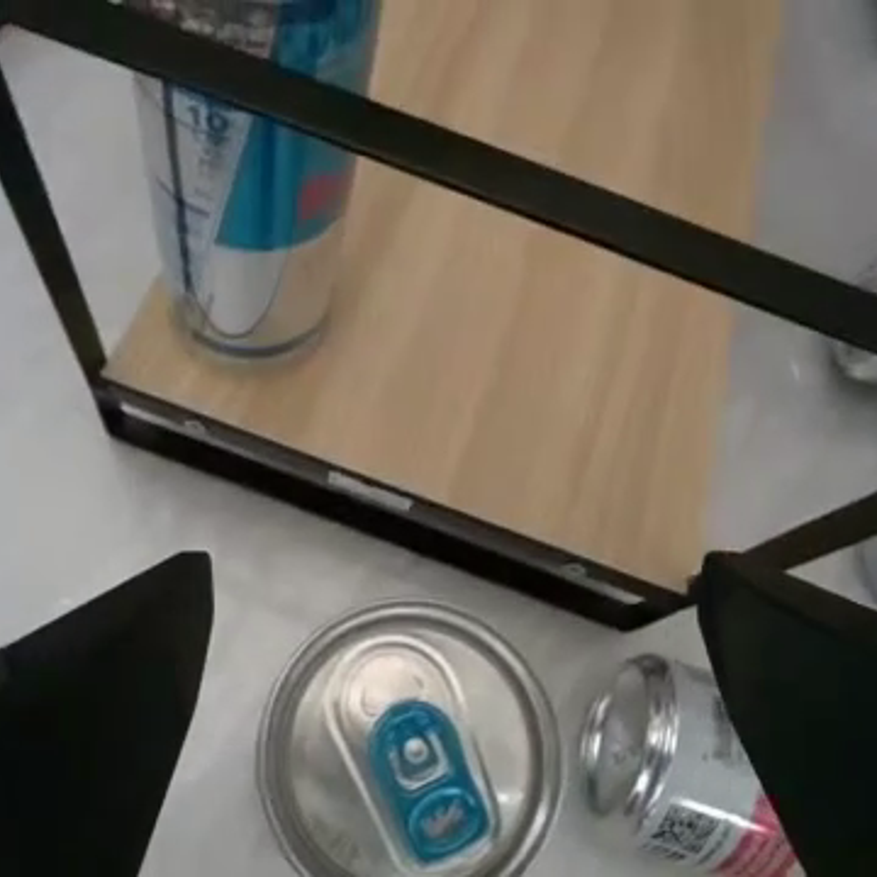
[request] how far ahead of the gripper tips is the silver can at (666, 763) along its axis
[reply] 0.075 meters
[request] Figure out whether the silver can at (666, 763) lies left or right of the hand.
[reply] Right
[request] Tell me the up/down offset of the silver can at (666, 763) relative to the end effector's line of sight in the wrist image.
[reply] Down: 0.099 meters
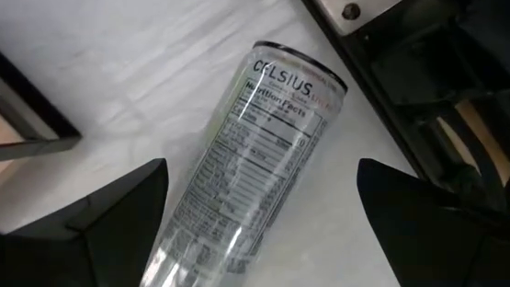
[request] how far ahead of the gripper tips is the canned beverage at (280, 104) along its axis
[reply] 0.032 meters
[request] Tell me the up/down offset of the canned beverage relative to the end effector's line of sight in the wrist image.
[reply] Up: 0.016 meters
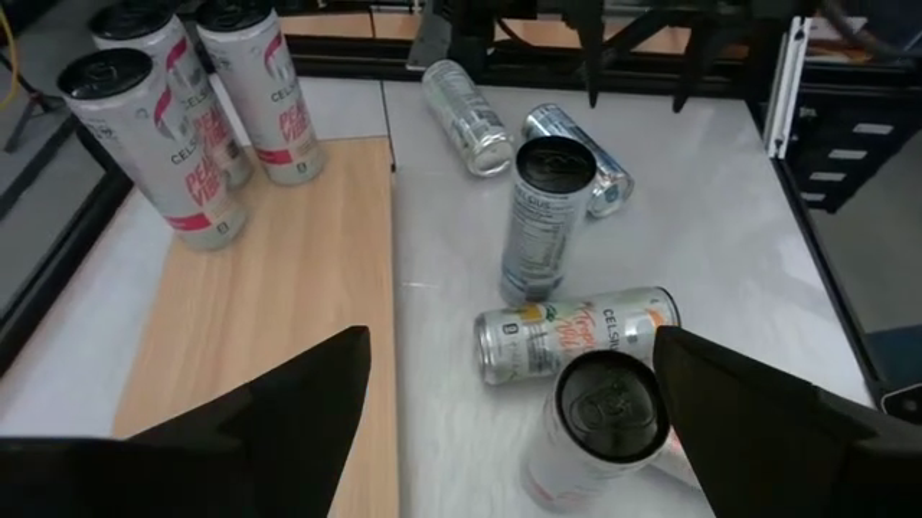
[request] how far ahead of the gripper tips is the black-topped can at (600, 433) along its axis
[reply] 0.075 meters
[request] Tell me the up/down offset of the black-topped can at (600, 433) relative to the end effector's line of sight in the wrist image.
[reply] Down: 0.089 meters
